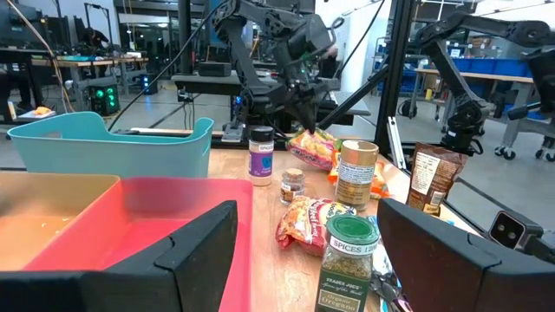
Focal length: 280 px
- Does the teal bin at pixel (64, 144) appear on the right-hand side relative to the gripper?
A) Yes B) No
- B)
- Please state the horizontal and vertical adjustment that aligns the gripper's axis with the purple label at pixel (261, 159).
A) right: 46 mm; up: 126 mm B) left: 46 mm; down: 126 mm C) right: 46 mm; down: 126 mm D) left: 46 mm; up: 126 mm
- B)
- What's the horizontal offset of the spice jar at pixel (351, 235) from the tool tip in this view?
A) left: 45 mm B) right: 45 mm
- B)
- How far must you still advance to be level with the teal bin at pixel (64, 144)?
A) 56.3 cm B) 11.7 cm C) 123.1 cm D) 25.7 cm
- D)
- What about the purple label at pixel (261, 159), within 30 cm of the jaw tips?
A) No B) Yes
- A)
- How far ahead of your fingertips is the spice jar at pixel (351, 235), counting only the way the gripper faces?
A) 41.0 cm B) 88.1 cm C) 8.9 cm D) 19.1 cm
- C)
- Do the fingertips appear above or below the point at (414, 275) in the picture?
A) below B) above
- B)
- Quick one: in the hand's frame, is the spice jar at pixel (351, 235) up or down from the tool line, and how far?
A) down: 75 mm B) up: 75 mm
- A)
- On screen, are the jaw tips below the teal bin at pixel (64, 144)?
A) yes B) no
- A)
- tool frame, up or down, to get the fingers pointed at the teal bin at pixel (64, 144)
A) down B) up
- A)
